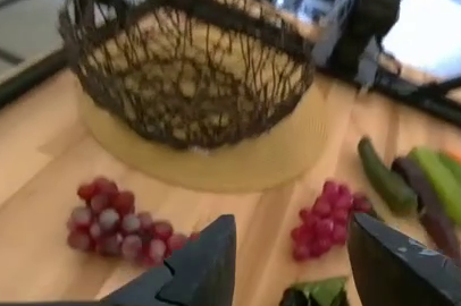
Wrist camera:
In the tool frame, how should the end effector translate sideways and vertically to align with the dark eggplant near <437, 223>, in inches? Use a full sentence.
It's 8.5 in to the right and 6.8 in down in the gripper's frame.
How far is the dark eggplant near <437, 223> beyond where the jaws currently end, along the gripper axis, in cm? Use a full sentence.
The approach depth from the fingertips to the dark eggplant near <437, 223> is about 31.7 cm.
